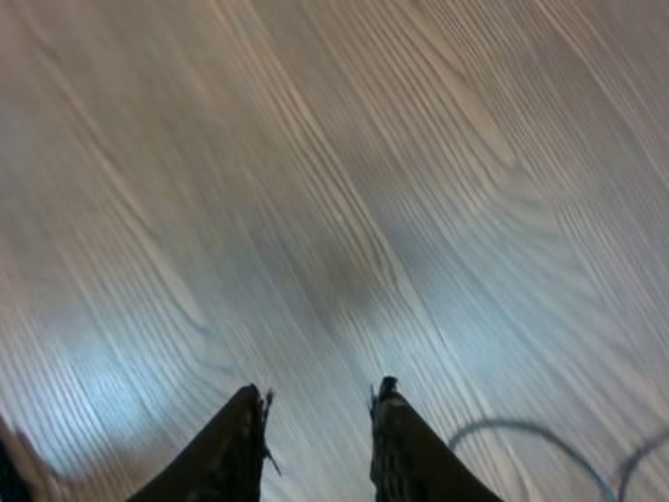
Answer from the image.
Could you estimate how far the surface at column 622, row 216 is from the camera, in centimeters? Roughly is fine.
~36 centimeters
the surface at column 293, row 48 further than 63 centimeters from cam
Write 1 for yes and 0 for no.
0
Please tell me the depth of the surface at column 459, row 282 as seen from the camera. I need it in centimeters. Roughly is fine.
~36 centimeters
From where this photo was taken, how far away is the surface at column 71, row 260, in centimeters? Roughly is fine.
~37 centimeters
